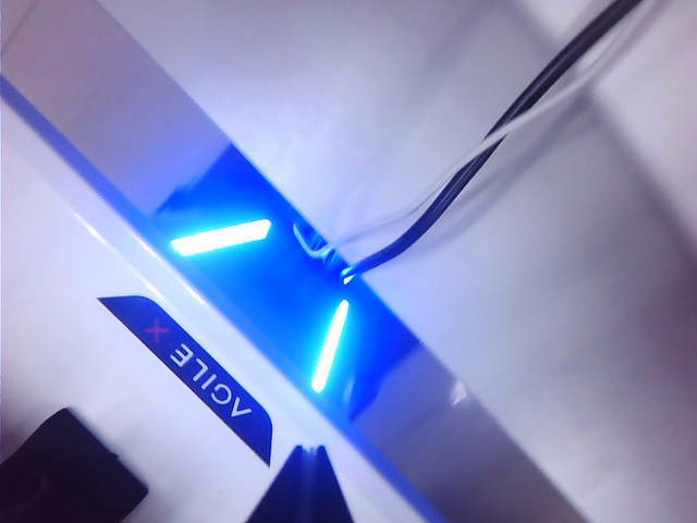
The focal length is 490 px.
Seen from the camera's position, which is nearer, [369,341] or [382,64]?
[382,64]

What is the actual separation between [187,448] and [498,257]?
0.743ft

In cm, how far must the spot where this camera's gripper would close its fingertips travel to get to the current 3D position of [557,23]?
17.8

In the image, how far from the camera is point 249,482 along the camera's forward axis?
319mm

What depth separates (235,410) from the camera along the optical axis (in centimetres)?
30.8

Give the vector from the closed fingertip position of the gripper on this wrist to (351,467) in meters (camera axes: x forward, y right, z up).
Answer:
(0.218, 0.007, -0.094)

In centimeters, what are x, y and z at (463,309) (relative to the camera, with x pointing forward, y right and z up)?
(27.7, 6.1, -2.8)

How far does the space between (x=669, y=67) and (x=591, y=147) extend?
0.207ft

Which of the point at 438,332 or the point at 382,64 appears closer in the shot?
the point at 382,64

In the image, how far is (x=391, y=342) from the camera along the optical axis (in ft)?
0.977

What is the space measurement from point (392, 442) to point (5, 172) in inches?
11.24

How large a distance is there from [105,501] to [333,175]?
25.2 cm

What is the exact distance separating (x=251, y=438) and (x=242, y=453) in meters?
0.013

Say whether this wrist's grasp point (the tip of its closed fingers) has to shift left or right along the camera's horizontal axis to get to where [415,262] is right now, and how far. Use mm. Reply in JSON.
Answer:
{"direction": "right", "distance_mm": 43}

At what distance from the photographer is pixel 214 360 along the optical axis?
30.4 cm

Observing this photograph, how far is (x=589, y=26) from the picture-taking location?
182mm

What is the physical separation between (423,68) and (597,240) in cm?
12.5

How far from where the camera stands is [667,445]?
10.87 inches

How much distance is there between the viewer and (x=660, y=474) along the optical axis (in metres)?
0.281

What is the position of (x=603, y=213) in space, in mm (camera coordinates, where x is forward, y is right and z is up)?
(252, 126, 24)

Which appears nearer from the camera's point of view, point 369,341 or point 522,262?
point 522,262

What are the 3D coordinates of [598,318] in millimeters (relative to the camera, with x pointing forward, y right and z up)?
(266, 130, -31)

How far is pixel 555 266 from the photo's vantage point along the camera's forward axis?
0.863 ft

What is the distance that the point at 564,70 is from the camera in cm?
18.8

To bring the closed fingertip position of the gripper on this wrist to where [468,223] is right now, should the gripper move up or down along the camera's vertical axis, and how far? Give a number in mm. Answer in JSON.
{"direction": "up", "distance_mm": 56}
